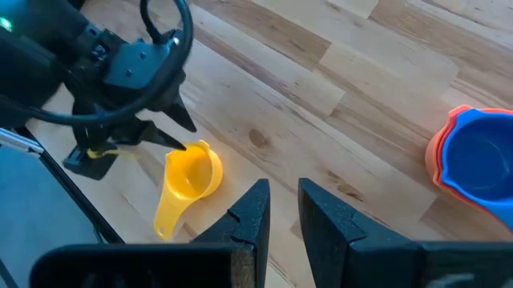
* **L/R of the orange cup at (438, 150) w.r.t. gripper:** right
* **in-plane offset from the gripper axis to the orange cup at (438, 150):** 146 mm to the right / 30 mm down
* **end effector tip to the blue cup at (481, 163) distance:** 241 mm
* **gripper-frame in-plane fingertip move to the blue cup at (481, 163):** 199 mm to the right / 47 mm down
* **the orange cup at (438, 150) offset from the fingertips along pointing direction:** 117 mm
